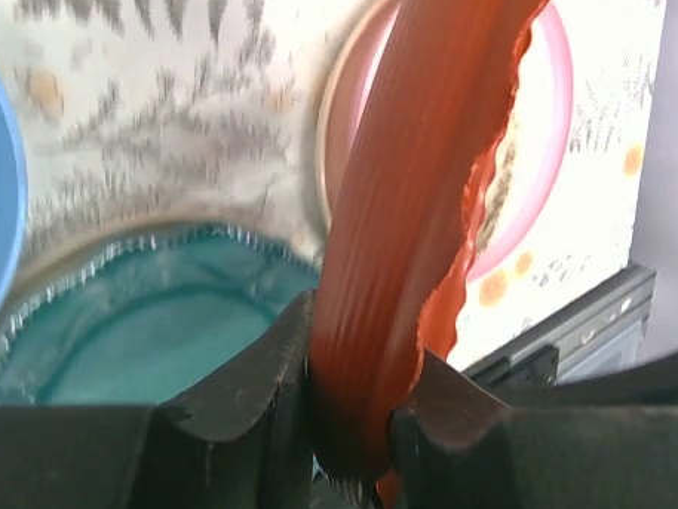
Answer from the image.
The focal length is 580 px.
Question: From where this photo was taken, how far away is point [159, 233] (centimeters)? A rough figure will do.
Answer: 25 centimeters.

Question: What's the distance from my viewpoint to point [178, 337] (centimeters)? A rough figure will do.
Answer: 28 centimeters.

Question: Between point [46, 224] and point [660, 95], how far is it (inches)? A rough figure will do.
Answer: 23 inches.

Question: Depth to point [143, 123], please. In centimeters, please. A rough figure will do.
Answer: 26 centimeters.

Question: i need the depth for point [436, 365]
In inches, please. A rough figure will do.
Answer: 4 inches.

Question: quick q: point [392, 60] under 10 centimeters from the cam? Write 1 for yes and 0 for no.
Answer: 1

